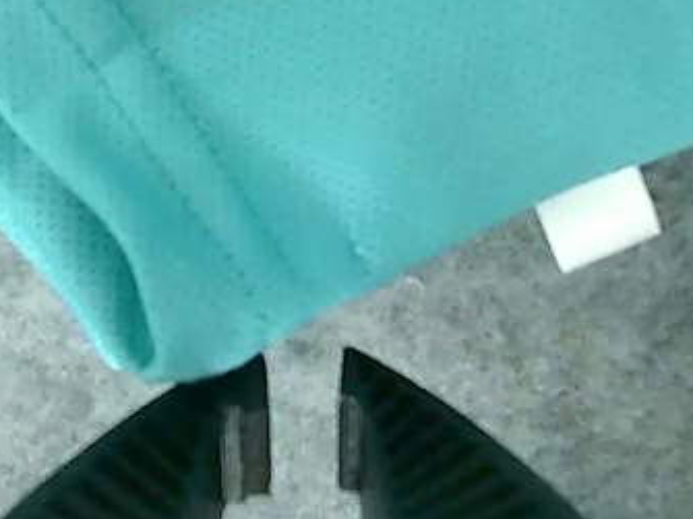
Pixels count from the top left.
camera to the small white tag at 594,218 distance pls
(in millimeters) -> approx. 129 millimeters
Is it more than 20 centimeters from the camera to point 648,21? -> no
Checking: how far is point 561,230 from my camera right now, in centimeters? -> approx. 12.9 centimeters
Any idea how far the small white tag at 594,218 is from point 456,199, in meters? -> approx. 0.020 meters
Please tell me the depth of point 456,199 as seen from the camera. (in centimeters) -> approx. 12.3 centimeters
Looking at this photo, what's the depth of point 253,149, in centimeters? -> approx. 11.7 centimeters
